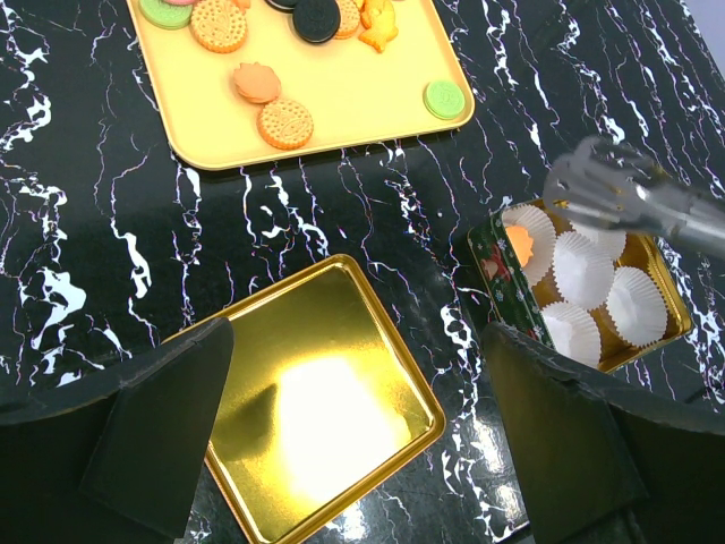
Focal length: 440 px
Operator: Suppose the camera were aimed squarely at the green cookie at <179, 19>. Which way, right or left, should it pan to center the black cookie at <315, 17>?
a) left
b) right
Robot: b
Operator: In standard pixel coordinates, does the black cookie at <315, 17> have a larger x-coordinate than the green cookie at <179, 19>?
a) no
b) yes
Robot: b
